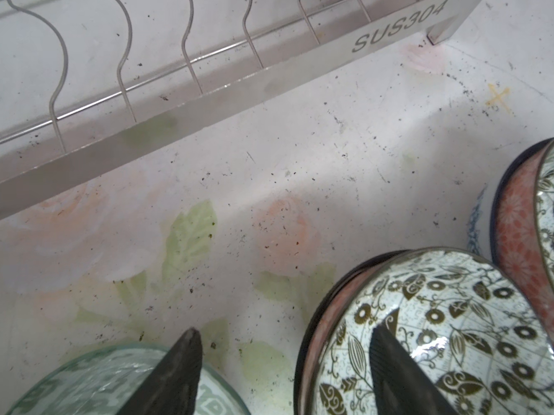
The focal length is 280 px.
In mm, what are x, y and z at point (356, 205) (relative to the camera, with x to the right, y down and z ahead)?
(56, -2, 196)

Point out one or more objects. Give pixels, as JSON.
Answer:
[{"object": "pale green patterned bowl", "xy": [70, 400]}]

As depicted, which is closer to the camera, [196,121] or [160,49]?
[196,121]

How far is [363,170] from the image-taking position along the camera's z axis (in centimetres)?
20.0

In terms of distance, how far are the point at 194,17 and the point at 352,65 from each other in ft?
0.412

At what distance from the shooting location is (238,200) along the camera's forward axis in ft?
0.633

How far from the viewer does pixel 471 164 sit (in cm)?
20.5

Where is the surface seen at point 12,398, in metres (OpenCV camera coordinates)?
(-0.149, 0.100, 0.173)

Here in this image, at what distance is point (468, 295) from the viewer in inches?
5.40

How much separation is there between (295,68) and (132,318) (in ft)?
0.551

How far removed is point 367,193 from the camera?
0.198 metres

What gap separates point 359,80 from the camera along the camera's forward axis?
21.0cm

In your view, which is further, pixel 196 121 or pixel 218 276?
pixel 218 276

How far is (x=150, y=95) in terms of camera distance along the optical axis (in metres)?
0.199

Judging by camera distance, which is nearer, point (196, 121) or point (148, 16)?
point (196, 121)

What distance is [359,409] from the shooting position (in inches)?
5.41

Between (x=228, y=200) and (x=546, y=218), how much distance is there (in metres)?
0.210

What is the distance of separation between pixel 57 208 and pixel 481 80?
322 mm
